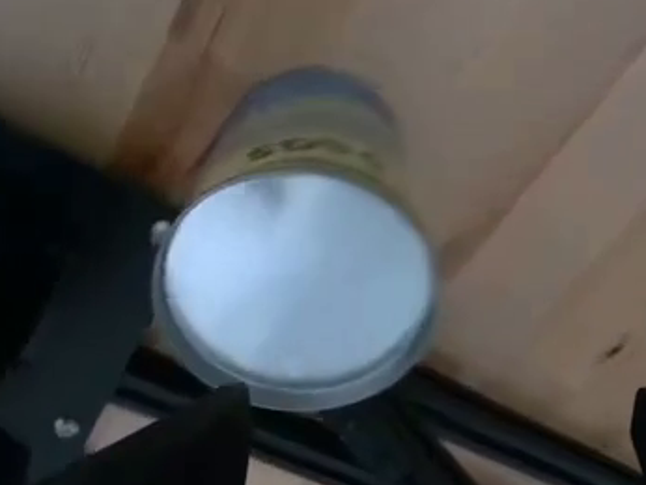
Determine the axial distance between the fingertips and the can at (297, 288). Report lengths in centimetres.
That'd be 4.6 cm.
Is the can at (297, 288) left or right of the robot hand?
Hmm, left.
